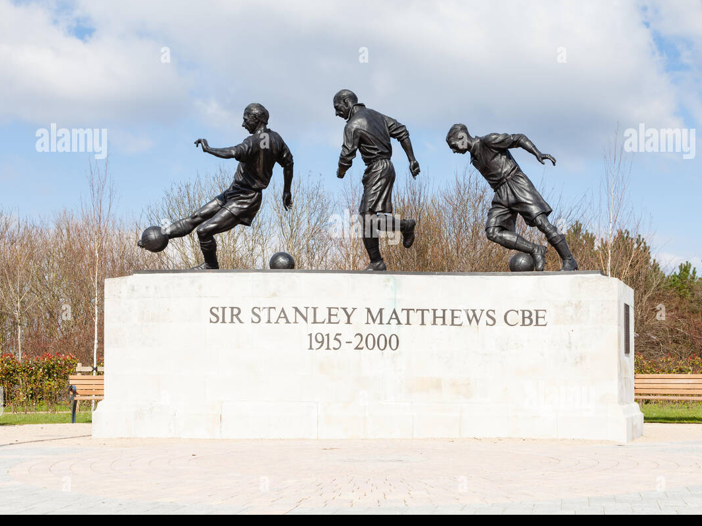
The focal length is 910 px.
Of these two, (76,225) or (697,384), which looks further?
(76,225)

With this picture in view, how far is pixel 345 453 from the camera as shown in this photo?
11.5 meters

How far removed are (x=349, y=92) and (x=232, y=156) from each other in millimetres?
2202

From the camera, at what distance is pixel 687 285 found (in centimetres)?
4203

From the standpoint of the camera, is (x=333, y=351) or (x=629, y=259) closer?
(x=333, y=351)

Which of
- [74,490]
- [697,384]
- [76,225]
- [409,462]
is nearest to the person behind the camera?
[74,490]

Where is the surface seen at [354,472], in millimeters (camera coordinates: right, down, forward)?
(41, 2145, 9333)

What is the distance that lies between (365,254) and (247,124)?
17093mm

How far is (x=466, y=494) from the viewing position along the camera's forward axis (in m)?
7.71

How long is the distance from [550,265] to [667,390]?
14.5 meters

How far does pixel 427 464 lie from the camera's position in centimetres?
1010

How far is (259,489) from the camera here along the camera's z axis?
26.6ft

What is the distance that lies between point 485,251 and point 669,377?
1301 centimetres

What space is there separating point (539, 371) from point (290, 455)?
4.54 metres

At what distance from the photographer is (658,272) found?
37.9 m

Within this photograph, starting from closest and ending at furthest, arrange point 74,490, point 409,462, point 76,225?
point 74,490 → point 409,462 → point 76,225

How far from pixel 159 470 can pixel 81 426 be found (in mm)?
7657

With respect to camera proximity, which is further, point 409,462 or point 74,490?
point 409,462

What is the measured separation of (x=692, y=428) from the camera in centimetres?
1613

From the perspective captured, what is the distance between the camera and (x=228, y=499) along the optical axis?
24.5 feet

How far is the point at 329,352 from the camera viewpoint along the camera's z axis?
45.8 feet

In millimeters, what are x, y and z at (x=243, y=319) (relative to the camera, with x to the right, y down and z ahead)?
(-1660, 876, 14109)

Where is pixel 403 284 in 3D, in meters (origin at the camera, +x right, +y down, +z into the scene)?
(0.81, 0.34, 14.09)
